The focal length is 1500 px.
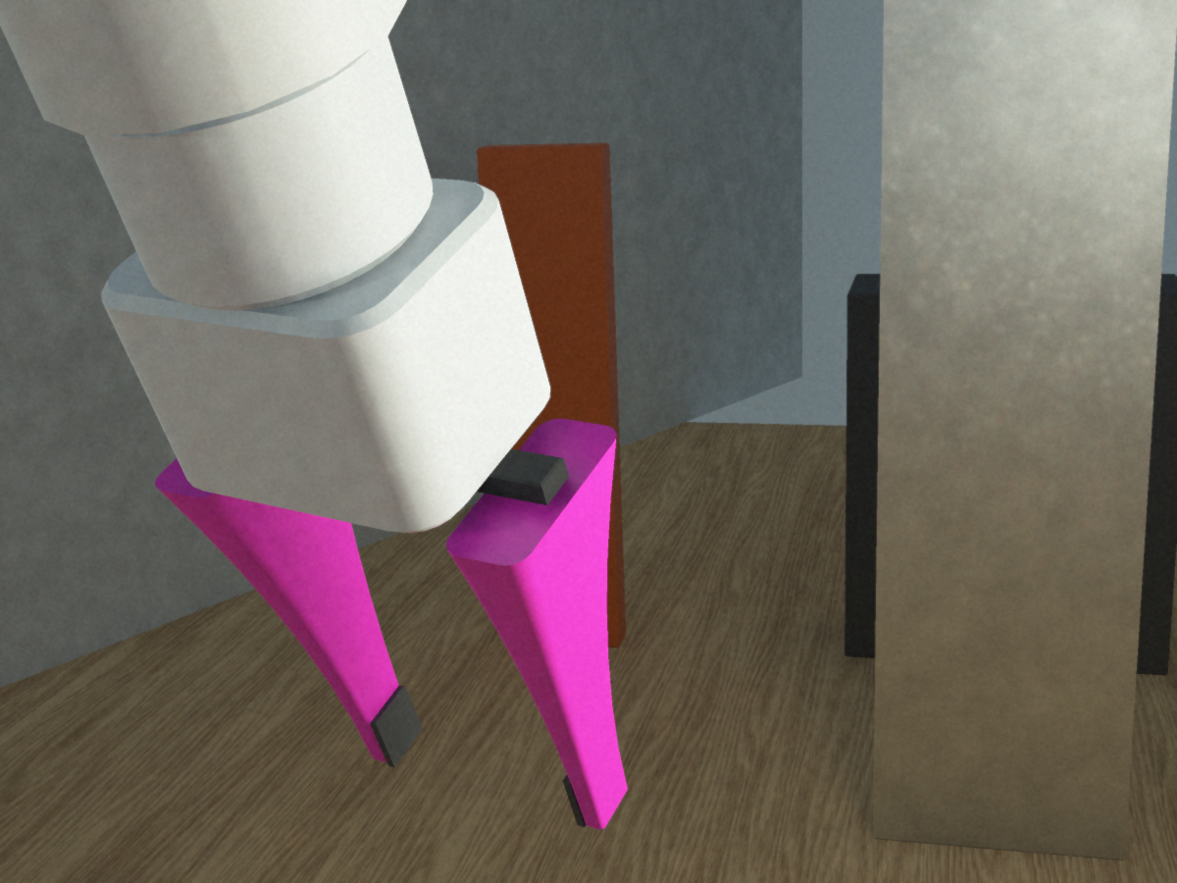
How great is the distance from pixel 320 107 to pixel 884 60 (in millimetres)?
1674

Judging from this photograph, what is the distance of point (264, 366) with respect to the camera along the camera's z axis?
28.4 centimetres

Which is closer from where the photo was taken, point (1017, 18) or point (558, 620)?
point (558, 620)

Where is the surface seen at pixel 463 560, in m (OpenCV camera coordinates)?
(-0.025, 0.024, 0.302)

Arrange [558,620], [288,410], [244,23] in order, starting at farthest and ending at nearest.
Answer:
[558,620] > [288,410] > [244,23]

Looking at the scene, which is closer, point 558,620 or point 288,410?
point 288,410

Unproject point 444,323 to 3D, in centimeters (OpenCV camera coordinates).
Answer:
(-2.7, -2.3, 28.6)

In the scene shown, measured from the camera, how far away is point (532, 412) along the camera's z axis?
0.318 m

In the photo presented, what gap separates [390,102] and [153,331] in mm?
67

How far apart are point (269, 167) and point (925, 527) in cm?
179.1

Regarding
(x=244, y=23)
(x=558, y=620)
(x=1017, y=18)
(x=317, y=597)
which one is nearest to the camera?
(x=244, y=23)

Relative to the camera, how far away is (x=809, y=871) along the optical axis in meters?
2.037

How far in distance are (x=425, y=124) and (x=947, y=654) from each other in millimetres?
1922

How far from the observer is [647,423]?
4.264m

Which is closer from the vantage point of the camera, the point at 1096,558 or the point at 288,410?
the point at 288,410

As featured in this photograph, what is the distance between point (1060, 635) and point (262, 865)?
3.744ft

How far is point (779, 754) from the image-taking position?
7.770 ft

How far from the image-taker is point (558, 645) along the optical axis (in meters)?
0.327

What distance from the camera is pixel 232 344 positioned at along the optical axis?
0.933 feet

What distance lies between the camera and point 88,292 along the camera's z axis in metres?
2.774

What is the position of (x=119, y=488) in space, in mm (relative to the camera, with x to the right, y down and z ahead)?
(-904, 90, 2883)

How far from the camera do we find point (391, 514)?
0.295 meters
